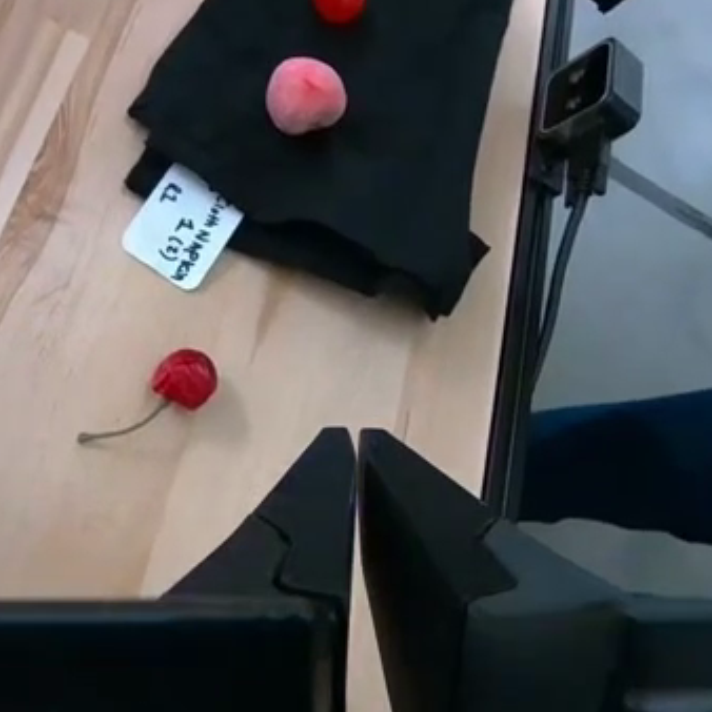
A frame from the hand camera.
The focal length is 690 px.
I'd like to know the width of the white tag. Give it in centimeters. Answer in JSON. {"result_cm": 3.5}
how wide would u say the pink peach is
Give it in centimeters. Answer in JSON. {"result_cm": 3.4}
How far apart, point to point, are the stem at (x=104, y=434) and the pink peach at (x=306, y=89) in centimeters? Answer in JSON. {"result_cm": 16.4}
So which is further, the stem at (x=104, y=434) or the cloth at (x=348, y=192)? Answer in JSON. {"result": "cloth"}
